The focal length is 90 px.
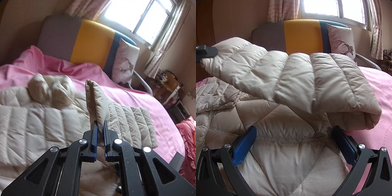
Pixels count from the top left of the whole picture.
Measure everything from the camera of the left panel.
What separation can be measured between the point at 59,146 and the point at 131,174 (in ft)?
0.540

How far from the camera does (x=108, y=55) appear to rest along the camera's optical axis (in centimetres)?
97.8

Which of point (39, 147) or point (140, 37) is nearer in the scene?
point (39, 147)

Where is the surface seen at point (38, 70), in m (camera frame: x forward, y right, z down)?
(0.684, -0.527, -0.250)

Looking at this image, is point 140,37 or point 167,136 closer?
point 167,136

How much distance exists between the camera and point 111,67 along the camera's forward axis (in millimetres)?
1060

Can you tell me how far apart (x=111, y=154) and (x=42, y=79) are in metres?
0.289

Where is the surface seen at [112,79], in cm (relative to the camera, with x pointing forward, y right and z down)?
(106.2, 17.1, -21.1)

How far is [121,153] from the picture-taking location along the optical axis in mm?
61

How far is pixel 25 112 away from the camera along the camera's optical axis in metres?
0.193

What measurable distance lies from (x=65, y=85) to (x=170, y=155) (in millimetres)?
572

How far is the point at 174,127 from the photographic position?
0.508m

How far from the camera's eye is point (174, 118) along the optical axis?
198.7 centimetres

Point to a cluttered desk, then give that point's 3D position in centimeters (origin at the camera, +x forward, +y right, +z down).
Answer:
[168, 86], at (171.2, 162.7, -29.1)

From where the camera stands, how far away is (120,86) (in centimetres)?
97.0

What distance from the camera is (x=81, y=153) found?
64mm

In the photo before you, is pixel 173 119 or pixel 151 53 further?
pixel 173 119

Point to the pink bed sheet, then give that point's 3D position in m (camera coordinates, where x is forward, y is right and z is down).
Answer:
(138, 102), at (0.521, 0.239, 0.027)

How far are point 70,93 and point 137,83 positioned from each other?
1.317 m
